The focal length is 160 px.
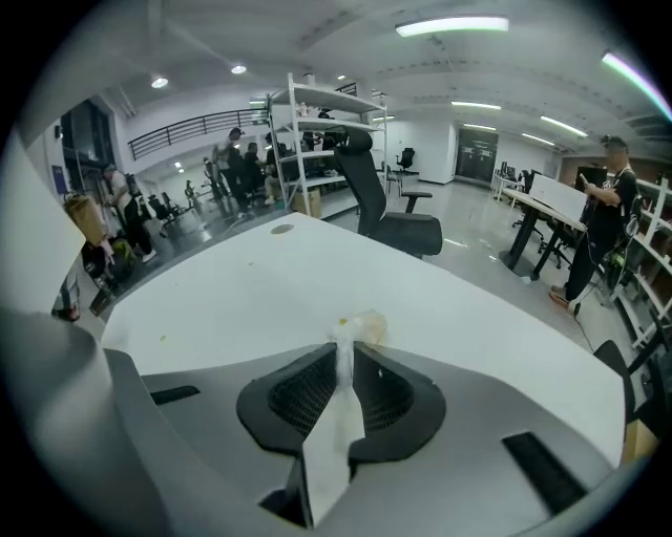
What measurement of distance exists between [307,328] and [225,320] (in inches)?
4.32

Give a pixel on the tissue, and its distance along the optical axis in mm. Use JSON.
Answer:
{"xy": [357, 327], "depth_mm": 115}

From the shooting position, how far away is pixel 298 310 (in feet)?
0.570

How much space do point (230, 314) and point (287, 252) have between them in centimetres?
14.4

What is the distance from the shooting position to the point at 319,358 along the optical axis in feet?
0.272

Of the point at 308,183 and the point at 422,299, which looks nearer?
the point at 422,299

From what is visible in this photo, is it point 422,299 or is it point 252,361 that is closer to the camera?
point 252,361

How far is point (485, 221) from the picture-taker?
2232 mm

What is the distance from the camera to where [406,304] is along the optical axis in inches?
6.66

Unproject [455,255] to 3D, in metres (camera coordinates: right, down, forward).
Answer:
(1.239, -0.135, 1.551)

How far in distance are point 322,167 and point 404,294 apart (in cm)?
332.4

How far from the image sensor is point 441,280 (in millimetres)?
193

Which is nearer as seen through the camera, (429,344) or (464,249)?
(429,344)

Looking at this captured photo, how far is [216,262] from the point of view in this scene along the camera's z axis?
276 millimetres

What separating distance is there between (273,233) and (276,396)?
353mm

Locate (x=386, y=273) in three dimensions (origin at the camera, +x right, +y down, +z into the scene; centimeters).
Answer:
(6.0, 0.8, 21.4)

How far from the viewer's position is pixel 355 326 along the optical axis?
0.116 m

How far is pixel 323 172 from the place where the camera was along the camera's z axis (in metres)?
2.223
